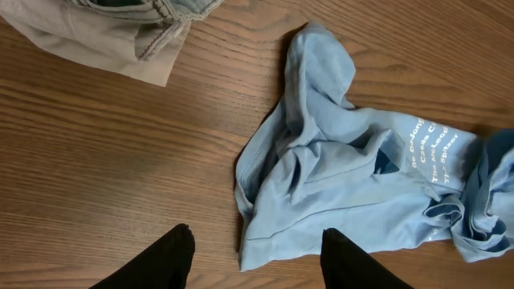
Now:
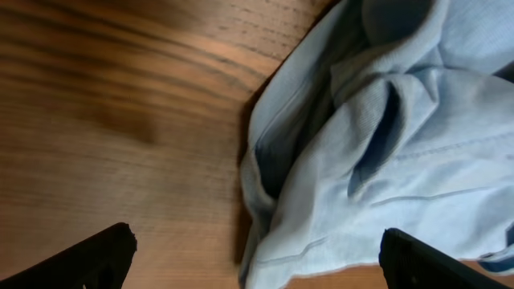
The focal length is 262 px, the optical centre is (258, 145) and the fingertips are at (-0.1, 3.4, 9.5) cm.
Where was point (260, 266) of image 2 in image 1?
[248, 242]
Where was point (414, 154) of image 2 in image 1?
[316, 180]
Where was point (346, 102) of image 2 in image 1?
[281, 157]
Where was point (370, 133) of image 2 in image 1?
[292, 171]
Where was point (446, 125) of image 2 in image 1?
[325, 166]
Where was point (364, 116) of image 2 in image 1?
[288, 164]
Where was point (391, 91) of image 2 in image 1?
[295, 155]
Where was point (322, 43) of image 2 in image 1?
[268, 130]
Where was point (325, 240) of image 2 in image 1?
[284, 232]
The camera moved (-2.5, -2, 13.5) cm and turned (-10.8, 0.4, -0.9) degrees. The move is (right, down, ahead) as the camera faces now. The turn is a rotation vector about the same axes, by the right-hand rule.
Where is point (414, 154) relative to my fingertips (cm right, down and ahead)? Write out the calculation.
In image 1: (316, 180)
Lens distortion: small
With the camera's turn undone = (316, 180) rotated by (10.8, -0.4, 0.9) degrees = (313, 131)
Parallax in x = 313 - 414 = -101 px
Pixels from centre = 313 - 258 = 55 px
Depth = (focal length × move right - pixels from centre × move ahead) / parallax = (262 × (-2.5) - 55 × 13.5) / (-101) = (-655 - 742.5) / (-101) = -1397.5 / (-101) = 13.8 cm
Right of the camera = (x - centre x) × depth / focal length = (414 - 258) × 13.8 / 262 = 8.2 cm
Down from the camera = (y - centre y) × depth / focal length = (154 - 145) × 13.8 / 262 = 0.5 cm
From the fingertips = (right, down, depth) - fingertips = (8.2, 0.5, 13.8) - (-0.1, 3.4, 9.5) = (8.3, -2.9, 4.3) cm
Between the fingers? no
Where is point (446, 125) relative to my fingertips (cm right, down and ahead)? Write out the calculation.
In image 1: (325, 166)
Lens distortion: small
With the camera's turn undone = (325, 166) rotated by (10.8, -0.4, 0.9) degrees = (323, 118)
Parallax in x = 323 - 446 = -123 px
Pixels from centre = 323 - 258 = 65 px
Depth = (focal length × move right - pixels from centre × move ahead) / parallax = (262 × (-2.5) - 65 × 13.5) / (-123) = (-655 - 877.5) / (-123) = -1532.5 / (-123) = 12.5 cm
Right of the camera = (x - centre x) × depth / focal length = (446 - 258) × 12.5 / 262 = 9.0 cm
Down from the camera = (y - centre y) × depth / focal length = (125 - 145) × 12.5 / 262 = -1.0 cm
From the fingertips = (right, down, depth) - fingertips = (9.0, -1.0, 12.5) - (-0.1, 3.4, 9.5) = (9.1, -4.4, 3.0) cm
Between the fingers? no
